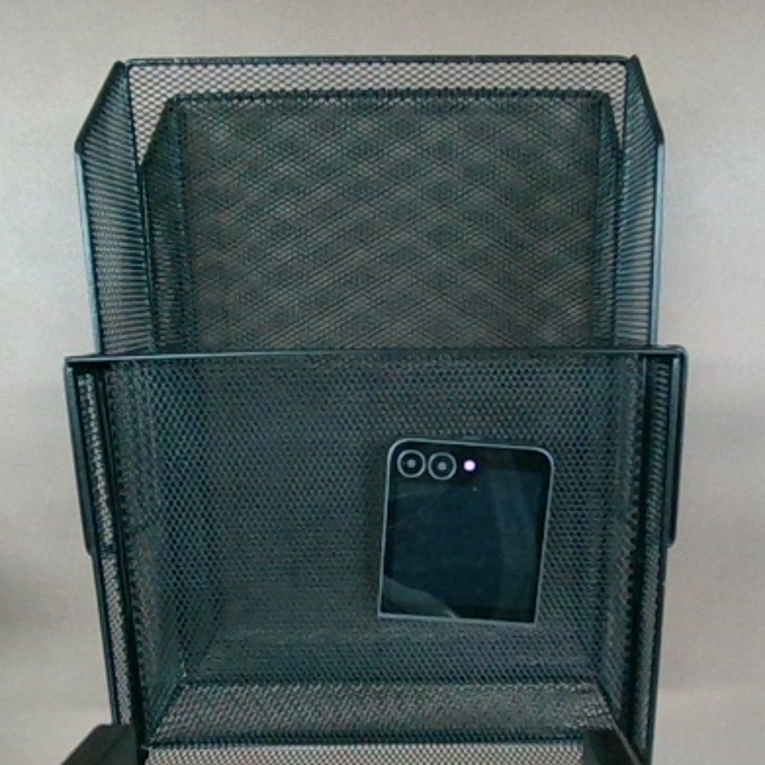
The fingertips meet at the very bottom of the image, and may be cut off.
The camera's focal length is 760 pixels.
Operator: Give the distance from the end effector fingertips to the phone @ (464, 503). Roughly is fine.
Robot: about 177 millimeters
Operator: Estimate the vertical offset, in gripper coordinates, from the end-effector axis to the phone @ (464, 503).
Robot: up: 26 millimeters
